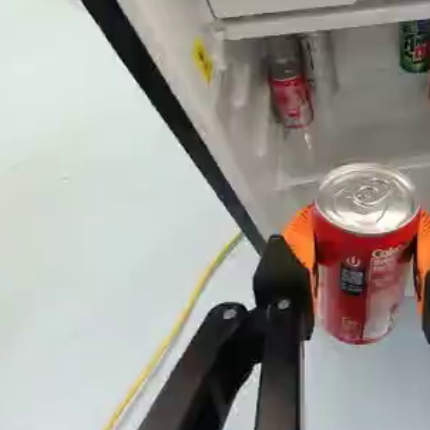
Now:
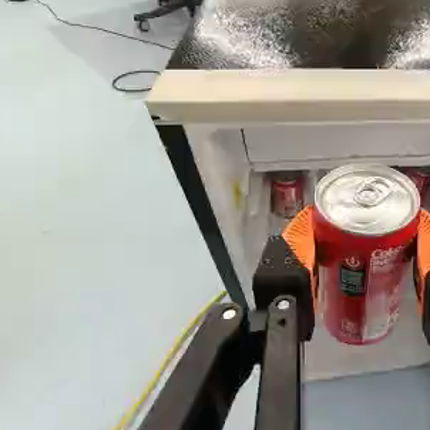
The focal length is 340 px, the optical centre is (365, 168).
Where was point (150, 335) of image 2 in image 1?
[174, 271]
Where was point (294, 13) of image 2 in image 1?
out of view
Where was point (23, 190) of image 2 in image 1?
[35, 141]
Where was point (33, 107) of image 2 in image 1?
[36, 60]
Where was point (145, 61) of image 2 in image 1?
hidden
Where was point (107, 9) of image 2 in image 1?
out of view
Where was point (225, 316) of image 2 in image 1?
on the gripper
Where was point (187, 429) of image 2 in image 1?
on the gripper
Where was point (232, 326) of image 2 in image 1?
on the gripper
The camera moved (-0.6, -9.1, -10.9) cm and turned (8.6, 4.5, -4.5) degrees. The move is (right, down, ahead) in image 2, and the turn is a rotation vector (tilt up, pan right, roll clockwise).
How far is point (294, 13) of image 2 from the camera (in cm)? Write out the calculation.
In image 1: out of view, so can't triangulate
Depth by eye ≈ 39.2 cm
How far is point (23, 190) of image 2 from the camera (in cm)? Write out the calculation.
In image 1: (35, 141)
Lens distortion: too large to triangulate
Depth by eye ≈ 111.9 cm
